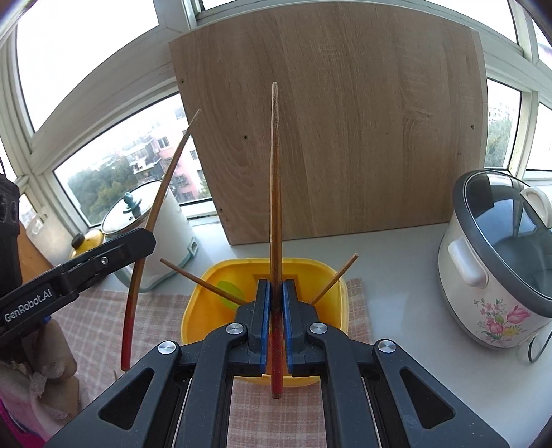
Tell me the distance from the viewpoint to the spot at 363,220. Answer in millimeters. about 389 mm
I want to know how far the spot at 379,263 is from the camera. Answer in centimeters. about 34.5 cm
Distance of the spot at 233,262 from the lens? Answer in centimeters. about 22.6 cm
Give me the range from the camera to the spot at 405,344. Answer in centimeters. about 23.2 cm
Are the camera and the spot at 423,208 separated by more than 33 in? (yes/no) no
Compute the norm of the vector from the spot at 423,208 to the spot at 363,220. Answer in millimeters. about 130 mm
